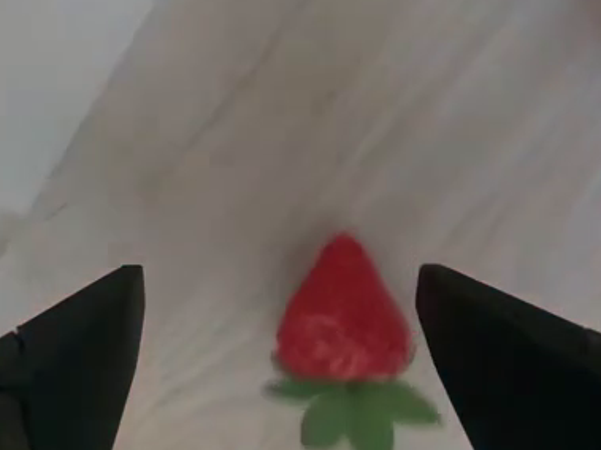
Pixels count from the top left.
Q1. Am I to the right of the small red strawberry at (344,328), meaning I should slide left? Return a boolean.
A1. False

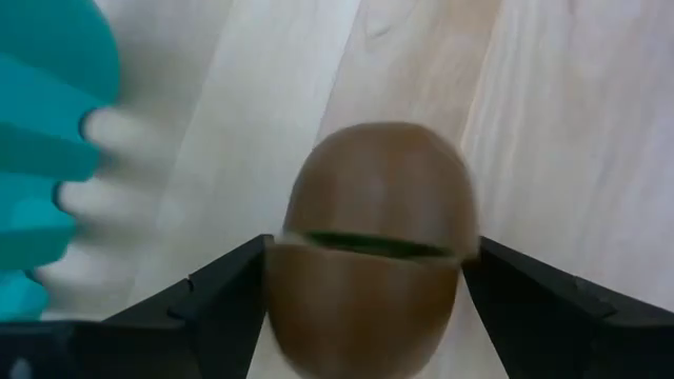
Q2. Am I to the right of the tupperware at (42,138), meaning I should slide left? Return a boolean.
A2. True

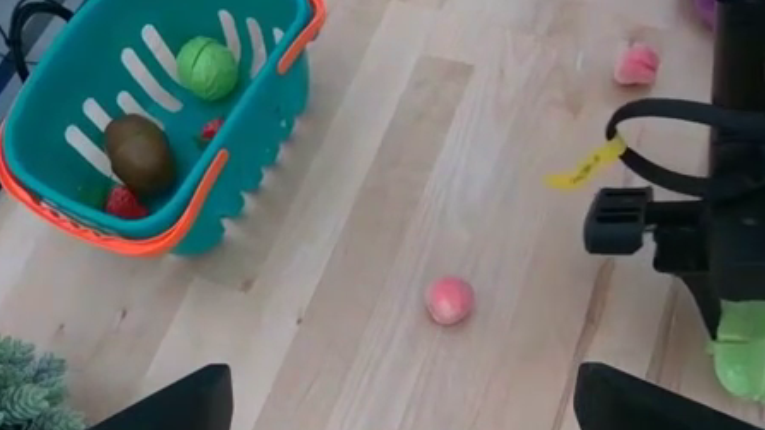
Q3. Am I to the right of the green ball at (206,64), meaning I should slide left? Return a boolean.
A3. True

